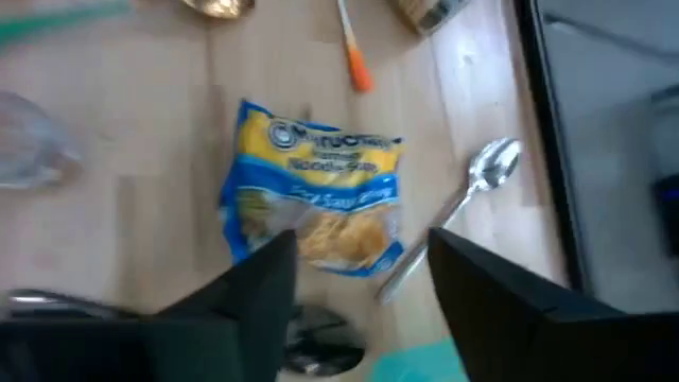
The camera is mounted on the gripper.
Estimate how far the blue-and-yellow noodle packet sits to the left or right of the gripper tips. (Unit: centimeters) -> Lining my fingers up with the blue-and-yellow noodle packet takes a sideways move of 2.6 cm left.
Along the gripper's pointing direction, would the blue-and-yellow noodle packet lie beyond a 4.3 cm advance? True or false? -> True.
